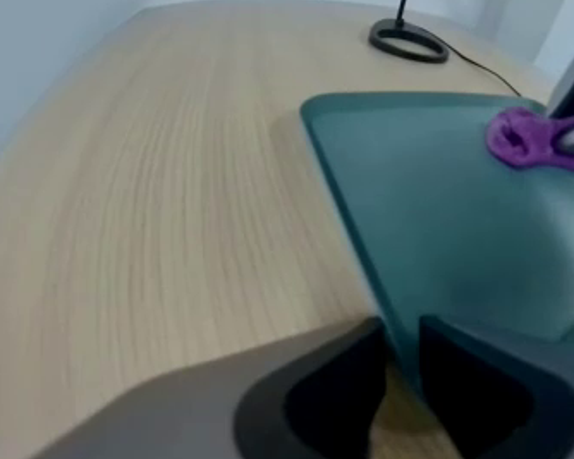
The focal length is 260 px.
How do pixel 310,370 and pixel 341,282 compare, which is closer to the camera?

pixel 310,370

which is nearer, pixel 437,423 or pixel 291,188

pixel 437,423

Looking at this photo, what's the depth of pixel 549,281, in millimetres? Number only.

106

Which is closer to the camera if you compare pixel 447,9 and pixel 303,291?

pixel 303,291

